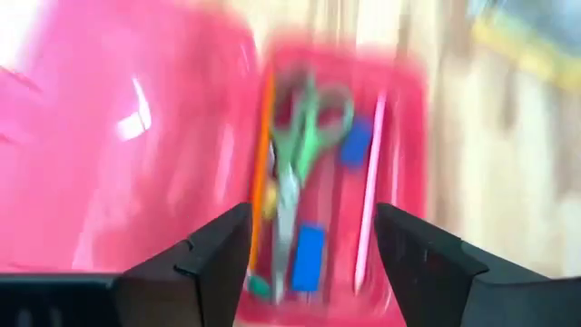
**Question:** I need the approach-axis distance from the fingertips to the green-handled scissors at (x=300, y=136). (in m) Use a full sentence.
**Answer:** The forward offset of the green-handled scissors at (x=300, y=136) from the gripper's fingertips along the tool axis is 0.146 meters.

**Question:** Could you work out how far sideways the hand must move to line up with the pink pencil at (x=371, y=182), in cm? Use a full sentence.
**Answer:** The side offset from the fingertips to the pink pencil at (x=371, y=182) works out to 5.7 centimeters right.

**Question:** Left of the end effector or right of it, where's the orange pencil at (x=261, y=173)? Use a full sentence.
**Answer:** The side of the gripper that the orange pencil at (x=261, y=173) is on is the left.

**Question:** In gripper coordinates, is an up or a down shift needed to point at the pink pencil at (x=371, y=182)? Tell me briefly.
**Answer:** Move down.

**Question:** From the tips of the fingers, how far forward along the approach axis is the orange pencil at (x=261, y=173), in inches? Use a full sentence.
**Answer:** The fingertips would draw even with the orange pencil at (x=261, y=173) after a forward move of 4.9 inches.

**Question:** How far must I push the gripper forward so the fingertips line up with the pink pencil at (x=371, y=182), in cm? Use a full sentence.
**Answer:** Ignoring sideways offset, the pink pencil at (x=371, y=182) is ahead of the fingertips along the gripper's axis by 13.6 centimeters.

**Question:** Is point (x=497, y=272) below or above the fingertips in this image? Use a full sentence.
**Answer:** Point (x=497, y=272) appears below the fingertips in the image.

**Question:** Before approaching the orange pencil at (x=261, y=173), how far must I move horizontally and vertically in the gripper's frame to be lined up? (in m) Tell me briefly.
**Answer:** Shift 0.035 meters left and 0.031 meters down.

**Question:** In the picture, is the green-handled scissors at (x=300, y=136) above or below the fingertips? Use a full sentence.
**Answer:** The green-handled scissors at (x=300, y=136) appears above the fingertips in the picture.

